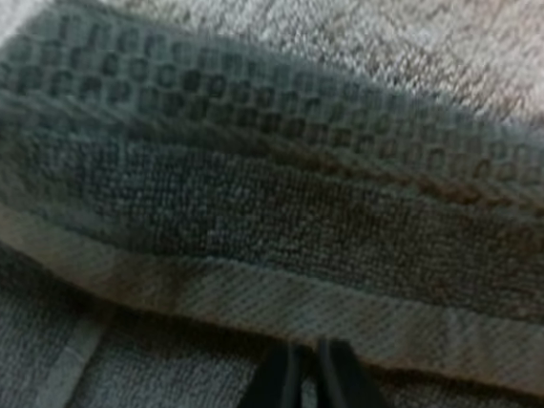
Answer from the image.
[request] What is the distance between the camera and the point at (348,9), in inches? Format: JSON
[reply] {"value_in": 6.8}
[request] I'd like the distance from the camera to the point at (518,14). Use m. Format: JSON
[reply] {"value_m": 0.167}
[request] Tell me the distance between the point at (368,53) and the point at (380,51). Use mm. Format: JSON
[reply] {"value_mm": 3}
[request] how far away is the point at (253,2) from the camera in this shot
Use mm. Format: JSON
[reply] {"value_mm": 177}
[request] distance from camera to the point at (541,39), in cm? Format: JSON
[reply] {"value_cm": 16.7}
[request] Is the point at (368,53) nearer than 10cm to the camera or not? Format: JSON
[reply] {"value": false}
